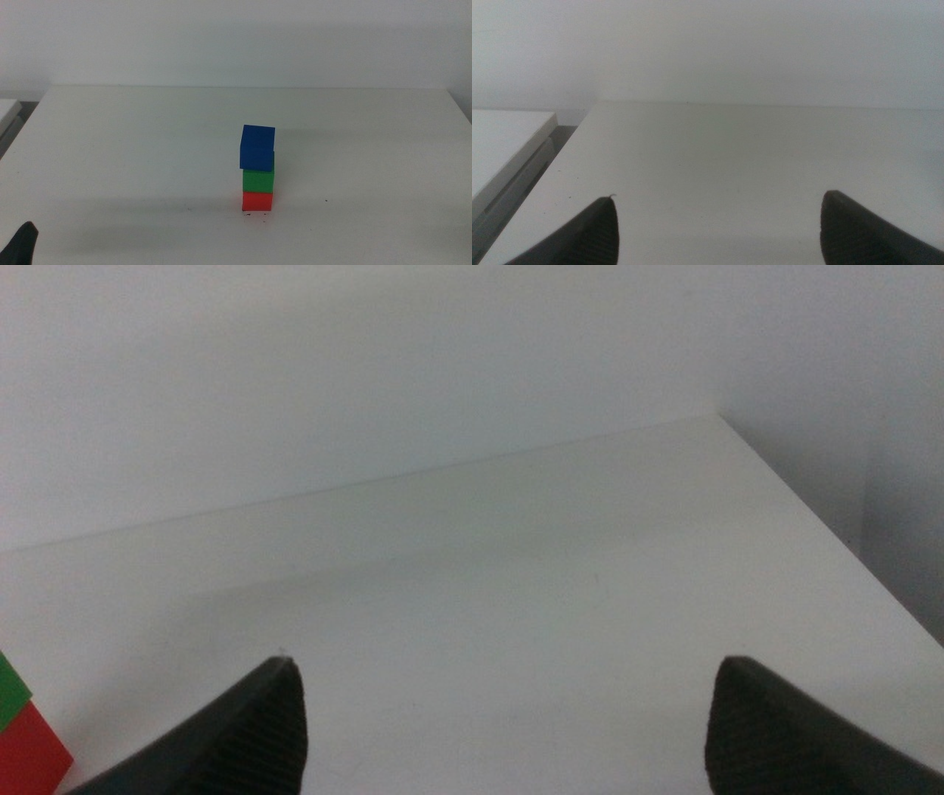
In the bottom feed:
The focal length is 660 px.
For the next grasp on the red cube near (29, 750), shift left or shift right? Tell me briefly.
I'd say left.
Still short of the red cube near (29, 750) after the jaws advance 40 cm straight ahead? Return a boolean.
false
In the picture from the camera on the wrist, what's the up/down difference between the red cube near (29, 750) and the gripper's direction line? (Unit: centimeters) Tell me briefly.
Just 15.7 cm down.
